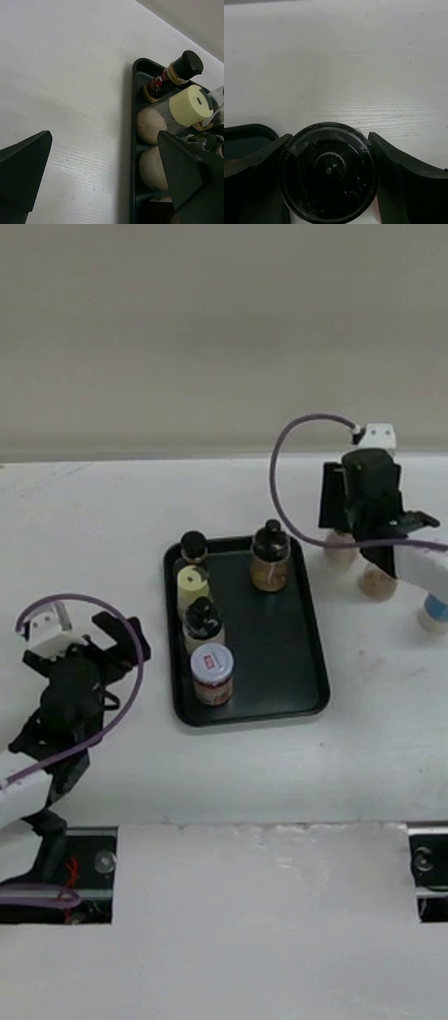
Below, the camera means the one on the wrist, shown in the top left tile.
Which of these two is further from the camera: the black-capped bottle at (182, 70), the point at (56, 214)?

The black-capped bottle at (182, 70) is the more distant one.

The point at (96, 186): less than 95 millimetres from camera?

No.

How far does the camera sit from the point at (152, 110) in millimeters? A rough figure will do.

Depth: 278 millimetres.

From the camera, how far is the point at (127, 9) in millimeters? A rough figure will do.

It's about 435 millimetres away.

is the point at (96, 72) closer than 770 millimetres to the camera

Yes.

